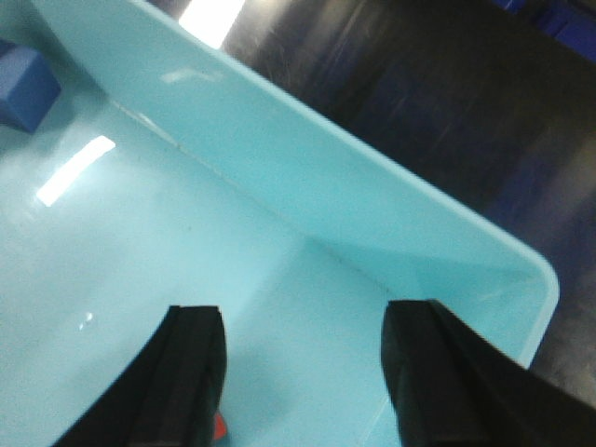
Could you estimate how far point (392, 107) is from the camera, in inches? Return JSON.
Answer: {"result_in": 13.2}
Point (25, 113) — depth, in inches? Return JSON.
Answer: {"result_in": 10.4}
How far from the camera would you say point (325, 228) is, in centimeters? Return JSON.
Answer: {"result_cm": 26.2}
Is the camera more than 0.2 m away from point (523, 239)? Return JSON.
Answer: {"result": true}
